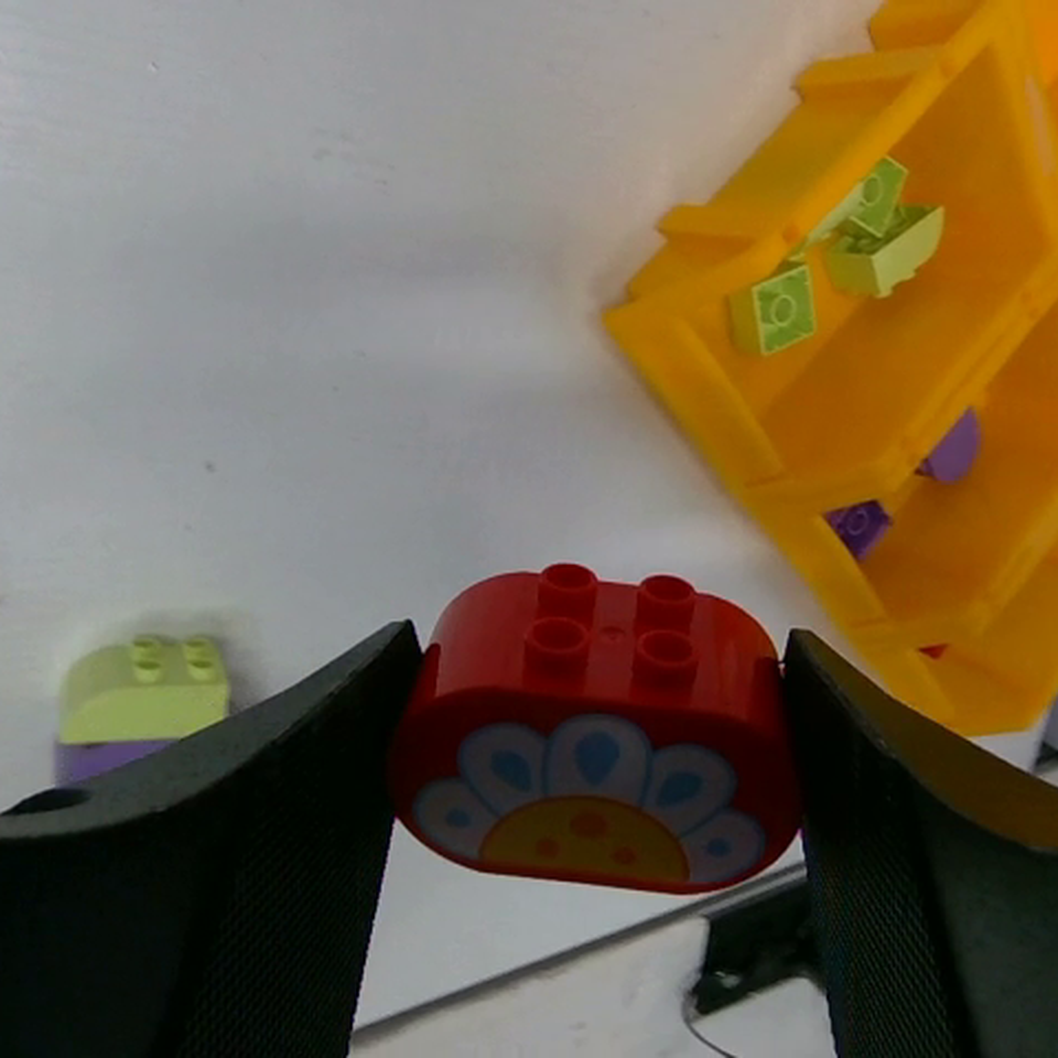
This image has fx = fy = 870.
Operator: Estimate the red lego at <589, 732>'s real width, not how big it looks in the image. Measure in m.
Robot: 0.052 meters.
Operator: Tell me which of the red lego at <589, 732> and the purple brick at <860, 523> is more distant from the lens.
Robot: The purple brick.
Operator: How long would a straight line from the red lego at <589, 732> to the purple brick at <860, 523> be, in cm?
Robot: 35.5 centimeters.
